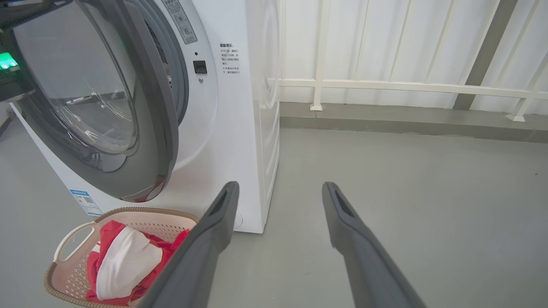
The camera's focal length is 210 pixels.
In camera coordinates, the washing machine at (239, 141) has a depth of 42.5 centimeters.
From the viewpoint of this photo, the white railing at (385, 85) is 114.9 centimeters away.
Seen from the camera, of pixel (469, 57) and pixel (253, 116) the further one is pixel (469, 57).
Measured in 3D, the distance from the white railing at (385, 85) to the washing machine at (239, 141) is 107.9 centimeters.
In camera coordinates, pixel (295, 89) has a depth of 127.5 centimeters.
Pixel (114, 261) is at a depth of 38.8 centimeters.
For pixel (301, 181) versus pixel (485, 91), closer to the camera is pixel (301, 181).
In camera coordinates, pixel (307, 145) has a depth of 108.4 centimeters.
